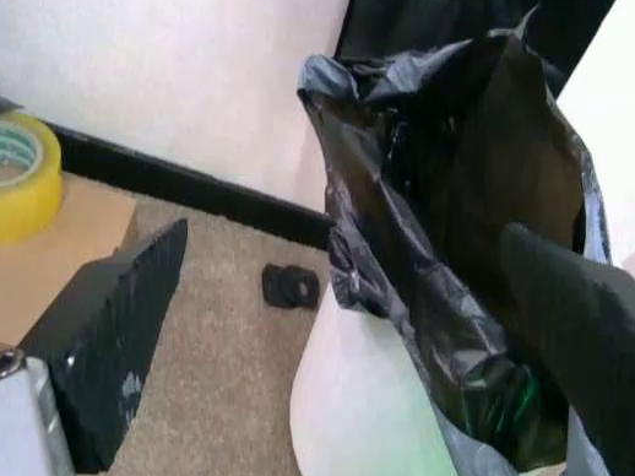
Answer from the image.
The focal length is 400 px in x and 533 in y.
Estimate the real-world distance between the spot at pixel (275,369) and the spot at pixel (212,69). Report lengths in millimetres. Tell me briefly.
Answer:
About 299 millimeters.
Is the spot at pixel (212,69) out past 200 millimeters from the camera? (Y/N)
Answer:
Y
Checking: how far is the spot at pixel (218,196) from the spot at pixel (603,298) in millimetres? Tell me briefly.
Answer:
It's about 554 millimeters.
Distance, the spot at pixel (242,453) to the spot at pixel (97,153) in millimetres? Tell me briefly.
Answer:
Roughly 366 millimeters.
